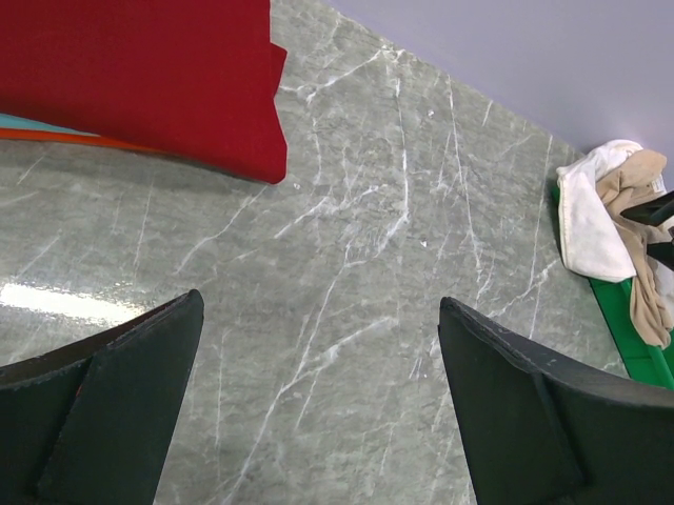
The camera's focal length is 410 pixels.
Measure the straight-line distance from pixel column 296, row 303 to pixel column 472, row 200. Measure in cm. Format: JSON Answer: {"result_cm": 31}
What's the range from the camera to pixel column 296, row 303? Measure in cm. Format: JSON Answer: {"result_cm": 41}
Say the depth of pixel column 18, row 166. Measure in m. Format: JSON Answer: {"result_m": 0.33}
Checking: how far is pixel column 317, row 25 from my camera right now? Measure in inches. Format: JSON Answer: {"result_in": 20}
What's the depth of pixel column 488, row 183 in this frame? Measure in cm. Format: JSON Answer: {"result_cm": 60}
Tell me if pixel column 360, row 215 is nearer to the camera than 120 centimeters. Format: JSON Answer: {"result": true}
